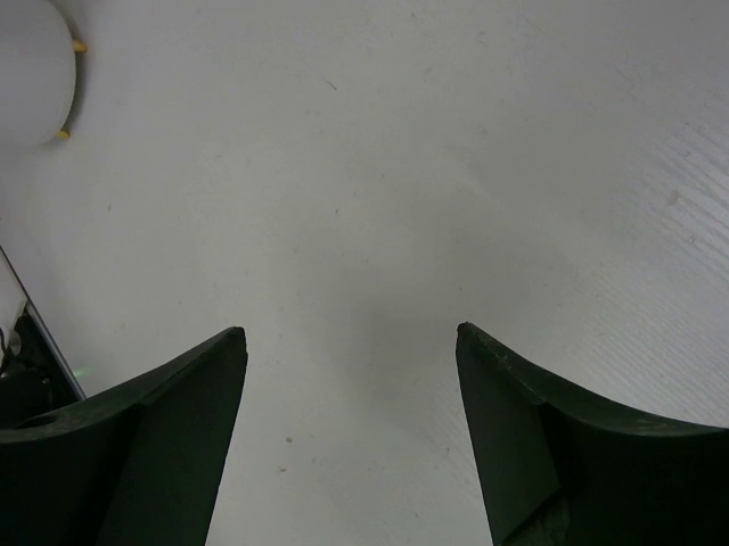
The distance from the camera to the surface at (415, 156) is 26 cm.
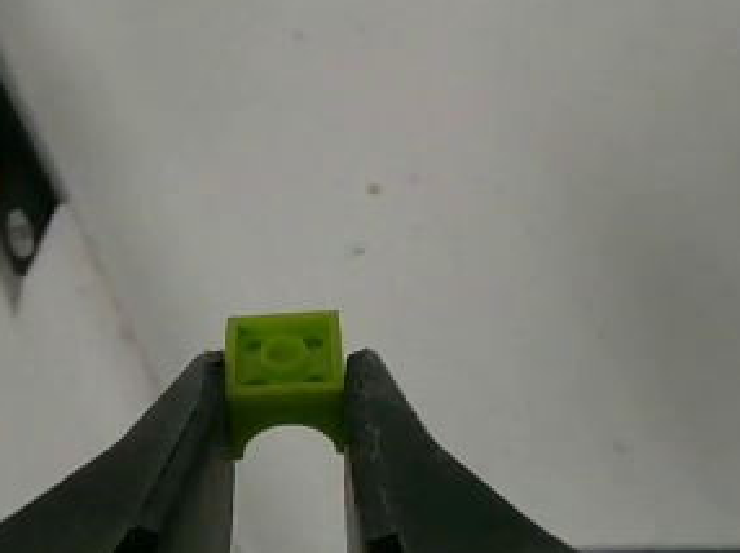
The distance from the camera to the surface at (368, 288) is 39 cm.
